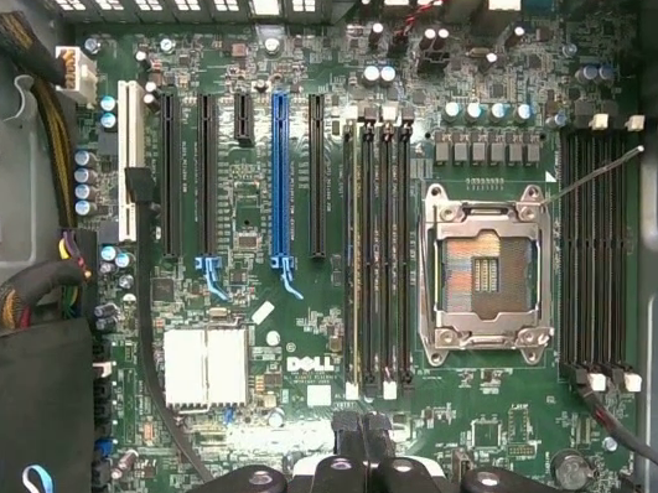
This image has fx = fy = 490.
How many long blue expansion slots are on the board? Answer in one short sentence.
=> There is one long blue expansion slot.
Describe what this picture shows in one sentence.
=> A top-down view of a green Dell computer motherboard with a metal-framed CPU socket, memory slots, expansion slots and a silver heatsink, with part of a gripper at the bottom edge.
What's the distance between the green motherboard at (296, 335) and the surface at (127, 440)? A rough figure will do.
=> Straight line: 11 cm.
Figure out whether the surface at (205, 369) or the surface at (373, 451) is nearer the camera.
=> It's the surface at (373, 451).
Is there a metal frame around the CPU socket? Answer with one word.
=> Yes
